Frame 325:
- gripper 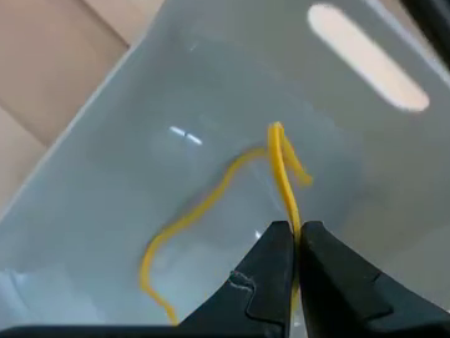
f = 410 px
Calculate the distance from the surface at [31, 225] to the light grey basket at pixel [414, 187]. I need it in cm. 16.4 centimetres
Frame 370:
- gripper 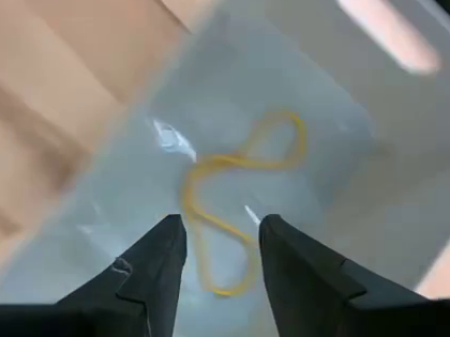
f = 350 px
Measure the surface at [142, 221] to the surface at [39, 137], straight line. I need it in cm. 7.4 centimetres
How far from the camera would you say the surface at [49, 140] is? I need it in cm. 18.7 centimetres
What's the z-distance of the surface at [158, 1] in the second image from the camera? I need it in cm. 19.8 centimetres
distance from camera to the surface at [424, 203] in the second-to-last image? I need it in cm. 16.5 centimetres
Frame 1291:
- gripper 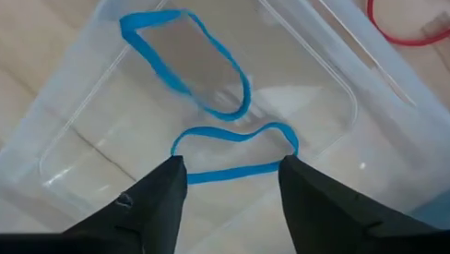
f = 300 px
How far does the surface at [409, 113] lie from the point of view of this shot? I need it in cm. 16.4 centimetres
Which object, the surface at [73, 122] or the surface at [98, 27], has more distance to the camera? the surface at [73, 122]
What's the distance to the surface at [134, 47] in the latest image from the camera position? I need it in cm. 15.5 centimetres
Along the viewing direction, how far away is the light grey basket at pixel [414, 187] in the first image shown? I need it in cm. 17.2 centimetres
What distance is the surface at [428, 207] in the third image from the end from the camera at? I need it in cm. 16.2 centimetres
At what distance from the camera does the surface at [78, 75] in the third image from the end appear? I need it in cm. 18.2 centimetres
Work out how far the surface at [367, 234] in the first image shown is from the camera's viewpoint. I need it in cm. 18.7 centimetres
